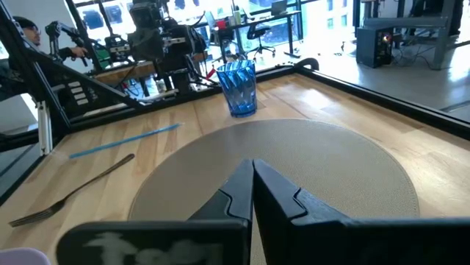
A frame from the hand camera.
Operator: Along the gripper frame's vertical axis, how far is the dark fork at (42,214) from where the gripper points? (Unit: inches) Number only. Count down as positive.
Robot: 7.7
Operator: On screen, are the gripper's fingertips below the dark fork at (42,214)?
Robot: no
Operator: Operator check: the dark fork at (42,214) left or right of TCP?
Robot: left
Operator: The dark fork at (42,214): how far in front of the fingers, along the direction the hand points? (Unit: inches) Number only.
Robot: 7.8
